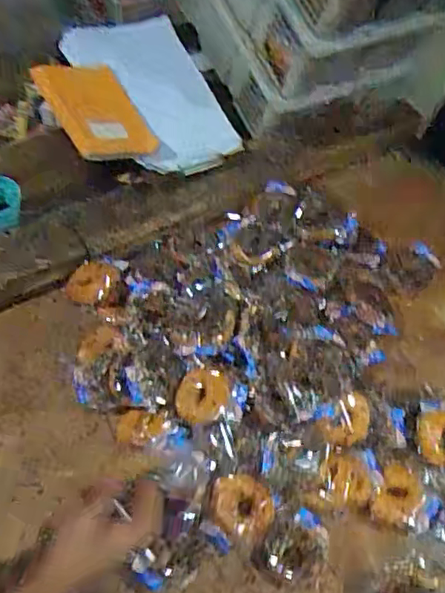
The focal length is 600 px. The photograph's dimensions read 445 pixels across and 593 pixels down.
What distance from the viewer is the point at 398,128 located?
123.3 centimetres

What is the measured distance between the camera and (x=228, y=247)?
3.494 feet

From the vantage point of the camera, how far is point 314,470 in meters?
0.838

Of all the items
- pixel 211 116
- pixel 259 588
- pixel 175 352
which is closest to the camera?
pixel 259 588

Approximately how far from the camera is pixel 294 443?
2.811ft

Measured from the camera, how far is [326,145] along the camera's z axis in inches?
51.32

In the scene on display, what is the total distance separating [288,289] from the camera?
1.029 metres

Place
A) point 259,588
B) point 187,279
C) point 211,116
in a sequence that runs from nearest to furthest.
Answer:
point 259,588 → point 187,279 → point 211,116

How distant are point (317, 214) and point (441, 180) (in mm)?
379

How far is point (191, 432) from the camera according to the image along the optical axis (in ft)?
2.795

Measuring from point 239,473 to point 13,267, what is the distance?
50.2cm

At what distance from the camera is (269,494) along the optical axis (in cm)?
83.2

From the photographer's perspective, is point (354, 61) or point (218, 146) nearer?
point (354, 61)

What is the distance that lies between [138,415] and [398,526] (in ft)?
1.334

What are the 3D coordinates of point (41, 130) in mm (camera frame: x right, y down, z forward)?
(-335, -306, 1114)

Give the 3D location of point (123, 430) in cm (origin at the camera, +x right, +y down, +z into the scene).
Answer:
(-14.7, 19.8, 87.7)

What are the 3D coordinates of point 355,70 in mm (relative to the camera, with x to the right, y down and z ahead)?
(240, -405, 1084)

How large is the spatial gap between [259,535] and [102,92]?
78.8cm

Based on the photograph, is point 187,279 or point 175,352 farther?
point 187,279

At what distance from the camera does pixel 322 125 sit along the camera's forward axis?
125.3 centimetres

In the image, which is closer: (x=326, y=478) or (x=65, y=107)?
(x=326, y=478)

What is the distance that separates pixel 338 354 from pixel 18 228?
57.0 cm

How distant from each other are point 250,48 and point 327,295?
50.6cm
